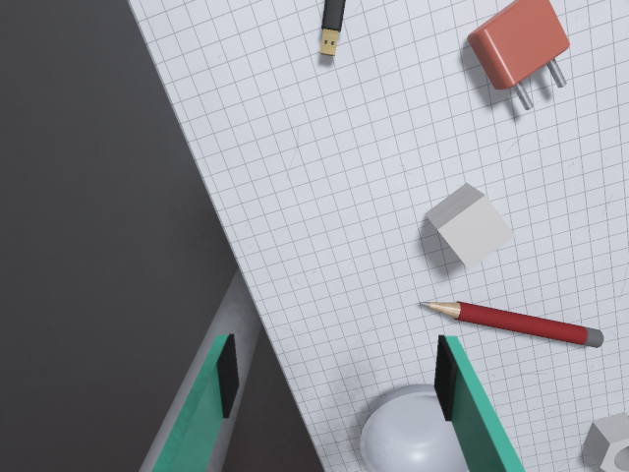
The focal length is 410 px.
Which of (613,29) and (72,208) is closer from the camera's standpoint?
(613,29)

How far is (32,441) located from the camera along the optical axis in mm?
1282

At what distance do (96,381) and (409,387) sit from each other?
47.47 inches

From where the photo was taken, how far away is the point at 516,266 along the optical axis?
10.31 inches

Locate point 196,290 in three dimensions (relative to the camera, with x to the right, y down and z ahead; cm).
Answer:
(-31.6, 14.5, 108.7)

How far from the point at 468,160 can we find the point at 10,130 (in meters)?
1.097

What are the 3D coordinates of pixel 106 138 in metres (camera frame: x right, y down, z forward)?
(-0.488, -0.230, 0.957)

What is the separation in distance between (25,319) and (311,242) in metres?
1.205

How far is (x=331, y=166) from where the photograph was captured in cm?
24.3

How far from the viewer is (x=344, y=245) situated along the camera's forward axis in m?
0.260

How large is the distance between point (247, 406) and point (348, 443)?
38.98 inches

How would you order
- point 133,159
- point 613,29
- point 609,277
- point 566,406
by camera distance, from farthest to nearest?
point 133,159 > point 566,406 > point 609,277 > point 613,29

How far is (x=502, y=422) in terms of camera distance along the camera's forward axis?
304mm

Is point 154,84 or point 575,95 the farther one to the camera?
point 154,84

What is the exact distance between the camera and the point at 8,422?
1.259 m

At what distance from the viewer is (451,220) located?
8.69 inches

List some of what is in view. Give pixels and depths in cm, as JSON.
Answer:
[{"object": "nut", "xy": [609, 442], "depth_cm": 28.3}, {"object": "bowl", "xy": [410, 434], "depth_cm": 30.5}, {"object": "cube", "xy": [470, 224], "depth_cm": 22.1}, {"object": "plug", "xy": [520, 45], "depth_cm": 20.1}, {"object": "marker", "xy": [519, 323], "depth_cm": 26.2}]

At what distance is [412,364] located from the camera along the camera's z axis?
0.289 metres
